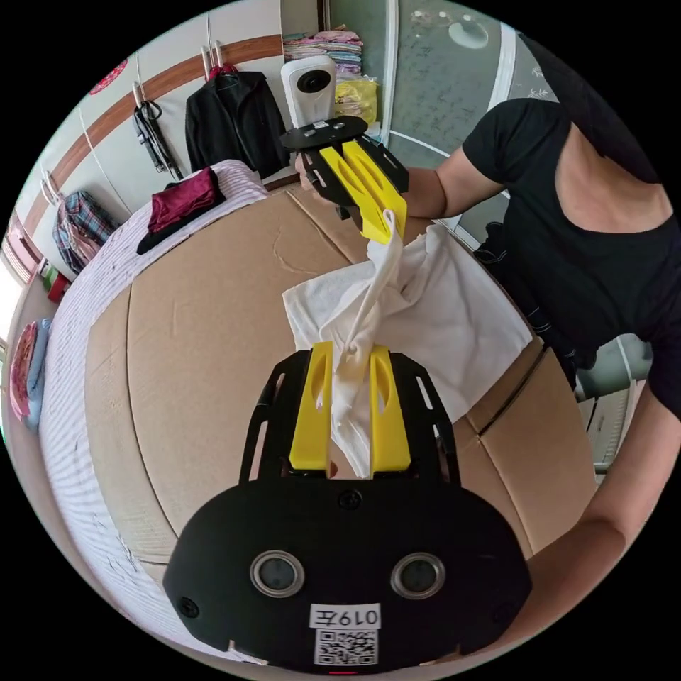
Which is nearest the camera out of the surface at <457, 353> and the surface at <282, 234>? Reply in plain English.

Pretty sure it's the surface at <457, 353>.

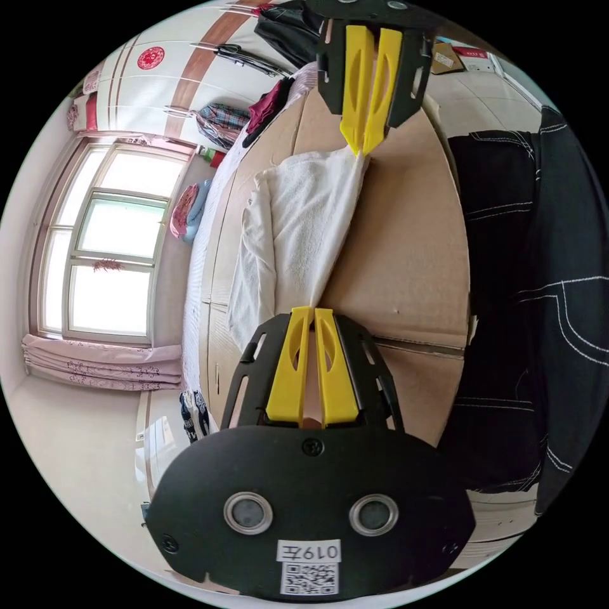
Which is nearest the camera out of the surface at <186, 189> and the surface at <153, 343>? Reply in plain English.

Pretty sure it's the surface at <186, 189>.

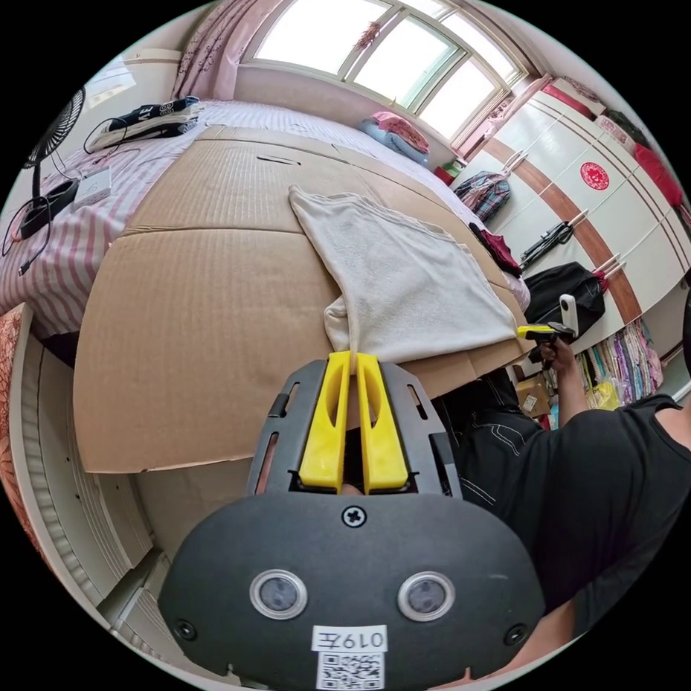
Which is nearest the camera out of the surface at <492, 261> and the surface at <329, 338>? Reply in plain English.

Pretty sure it's the surface at <329, 338>.

